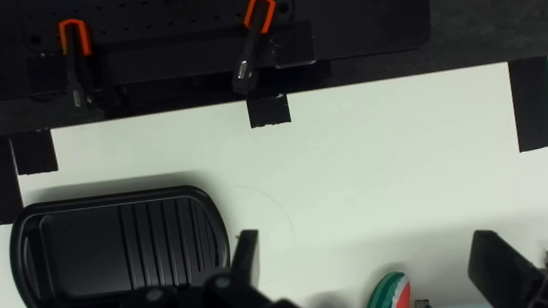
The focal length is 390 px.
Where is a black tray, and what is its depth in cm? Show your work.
Pixel: (101, 246)
Edge pixels: (12, 269), (227, 244)
Apparent size = √((227 − 12)² + (269 − 244)²) = 216 px
Physical size ≈ 25.7 cm
Depth = focal length × physical size / apparent size = 390 × 25.7 / 216 = 46.4 cm
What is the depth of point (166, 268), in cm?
49.7
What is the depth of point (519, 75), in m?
0.478
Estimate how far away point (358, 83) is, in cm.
48.3
